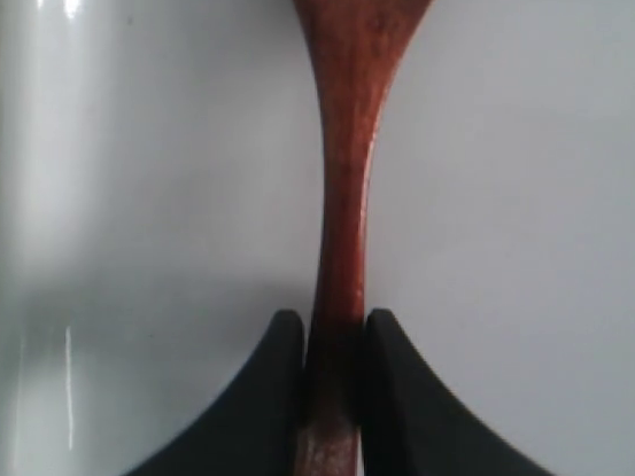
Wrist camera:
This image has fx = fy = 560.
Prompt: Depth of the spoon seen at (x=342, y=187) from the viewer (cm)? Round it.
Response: 10cm

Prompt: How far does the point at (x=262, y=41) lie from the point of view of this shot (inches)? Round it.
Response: 4in

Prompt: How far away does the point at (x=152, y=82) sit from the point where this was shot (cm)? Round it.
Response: 11cm

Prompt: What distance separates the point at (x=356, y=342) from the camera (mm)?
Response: 102mm

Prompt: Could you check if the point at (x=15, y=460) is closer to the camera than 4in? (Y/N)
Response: N

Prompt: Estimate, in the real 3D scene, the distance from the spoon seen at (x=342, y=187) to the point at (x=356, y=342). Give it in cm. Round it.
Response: 3cm

